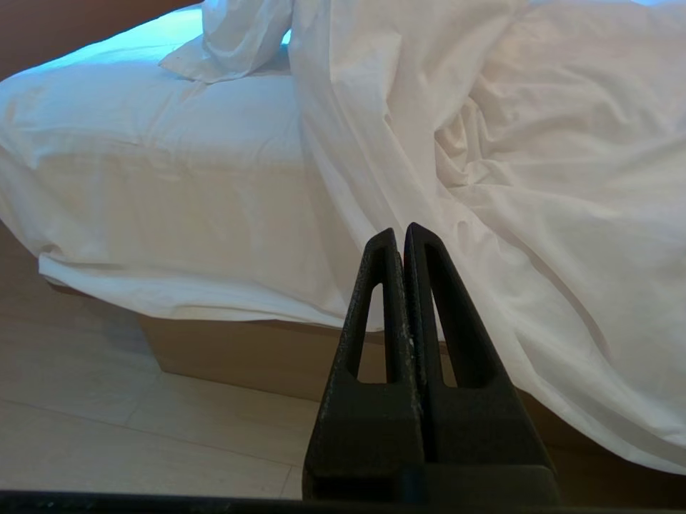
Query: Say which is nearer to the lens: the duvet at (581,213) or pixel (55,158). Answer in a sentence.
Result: The duvet at (581,213) is nearer the lens.
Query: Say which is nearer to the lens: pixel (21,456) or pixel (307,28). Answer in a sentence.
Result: Pixel (307,28) is nearer the lens.
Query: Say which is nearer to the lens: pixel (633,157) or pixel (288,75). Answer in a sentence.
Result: Pixel (633,157) is nearer the lens.
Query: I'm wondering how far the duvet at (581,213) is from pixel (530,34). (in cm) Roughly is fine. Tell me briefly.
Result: Estimated: 35 centimeters.
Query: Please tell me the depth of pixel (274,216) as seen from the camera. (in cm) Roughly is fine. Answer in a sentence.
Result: Its depth is about 57 centimeters.
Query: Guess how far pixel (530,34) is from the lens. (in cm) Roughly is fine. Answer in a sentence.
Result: Its depth is about 60 centimeters.
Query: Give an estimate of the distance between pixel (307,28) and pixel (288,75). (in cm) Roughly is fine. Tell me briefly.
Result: 23 centimeters
